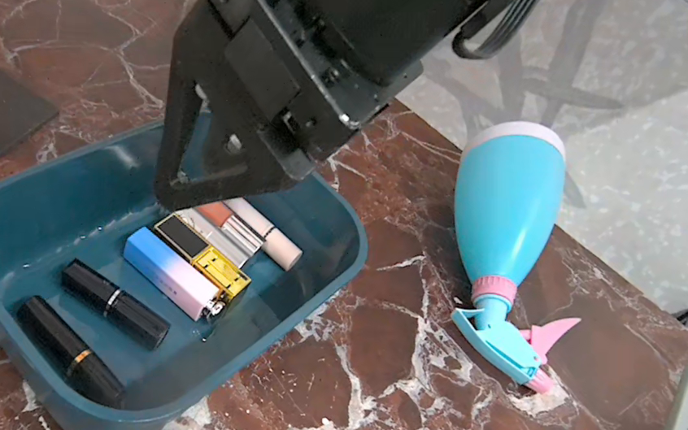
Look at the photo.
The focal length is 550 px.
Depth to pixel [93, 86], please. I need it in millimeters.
476

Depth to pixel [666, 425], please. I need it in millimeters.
512

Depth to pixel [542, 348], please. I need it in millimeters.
478

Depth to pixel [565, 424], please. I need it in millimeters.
461

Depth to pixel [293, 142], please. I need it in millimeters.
209

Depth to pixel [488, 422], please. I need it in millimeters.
425

